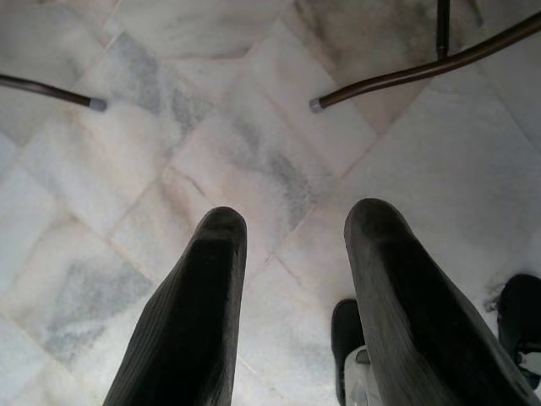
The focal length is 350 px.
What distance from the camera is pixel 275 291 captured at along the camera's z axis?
667 millimetres

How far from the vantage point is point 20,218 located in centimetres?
73.1

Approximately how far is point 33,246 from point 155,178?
30.0cm

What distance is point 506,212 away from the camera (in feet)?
2.101

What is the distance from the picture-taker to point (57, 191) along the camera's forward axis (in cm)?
72.7

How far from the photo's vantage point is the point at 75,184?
724 millimetres

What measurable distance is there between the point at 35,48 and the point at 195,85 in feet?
1.300

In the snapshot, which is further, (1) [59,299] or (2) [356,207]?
(1) [59,299]

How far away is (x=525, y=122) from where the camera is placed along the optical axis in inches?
25.64

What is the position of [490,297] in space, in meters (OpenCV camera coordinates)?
(0.404, 0.174, 0.632)

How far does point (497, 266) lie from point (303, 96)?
491mm

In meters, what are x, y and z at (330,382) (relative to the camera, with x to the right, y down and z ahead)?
(0.108, 0.337, 0.643)

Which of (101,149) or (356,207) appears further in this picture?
(101,149)

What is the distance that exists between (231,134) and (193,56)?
18.8 centimetres

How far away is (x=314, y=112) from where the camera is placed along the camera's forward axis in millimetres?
689

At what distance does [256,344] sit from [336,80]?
0.541 metres

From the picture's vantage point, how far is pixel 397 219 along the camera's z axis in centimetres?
9.2

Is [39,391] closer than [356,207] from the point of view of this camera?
No

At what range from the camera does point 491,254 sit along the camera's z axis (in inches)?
25.06

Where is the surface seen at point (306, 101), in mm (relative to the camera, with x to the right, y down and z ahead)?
(68, -203, 691)

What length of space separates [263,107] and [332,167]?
0.606 feet
